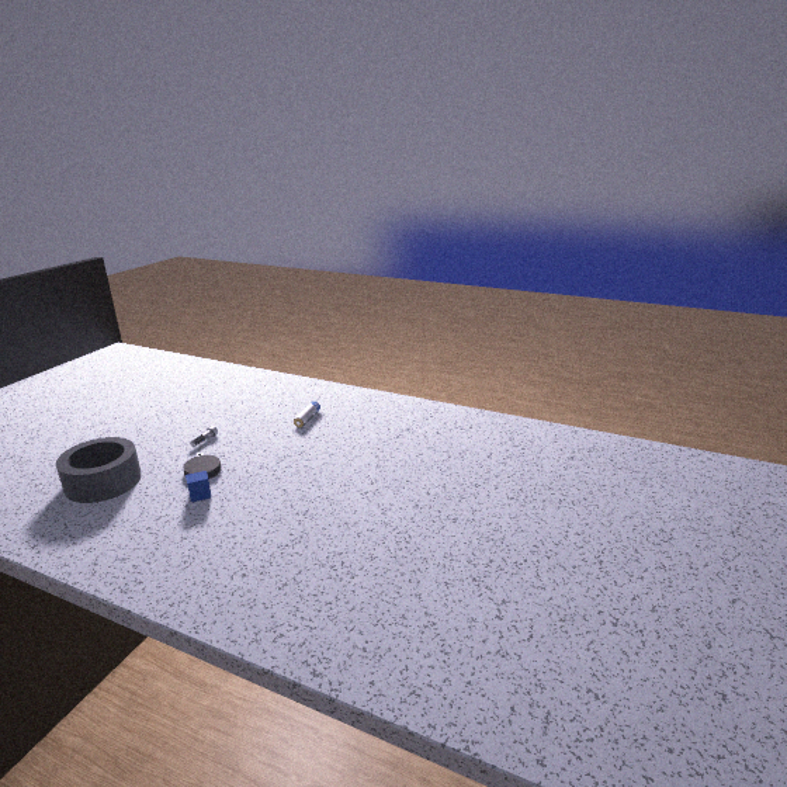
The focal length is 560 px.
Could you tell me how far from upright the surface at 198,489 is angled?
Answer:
1 deg
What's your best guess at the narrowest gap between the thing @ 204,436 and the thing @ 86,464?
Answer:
3 inches
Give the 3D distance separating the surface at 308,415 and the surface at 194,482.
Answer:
10 inches
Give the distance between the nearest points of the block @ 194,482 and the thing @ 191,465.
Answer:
1 inch
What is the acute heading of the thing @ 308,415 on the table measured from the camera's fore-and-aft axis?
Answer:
18 deg
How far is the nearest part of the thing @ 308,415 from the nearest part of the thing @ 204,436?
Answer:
5 inches
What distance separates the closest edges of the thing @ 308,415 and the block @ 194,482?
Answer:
8 inches
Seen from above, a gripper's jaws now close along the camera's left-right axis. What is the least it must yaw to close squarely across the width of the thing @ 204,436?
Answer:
25 deg
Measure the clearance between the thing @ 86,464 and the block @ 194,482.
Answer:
4 inches
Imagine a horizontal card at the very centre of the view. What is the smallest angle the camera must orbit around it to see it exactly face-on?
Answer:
65 deg
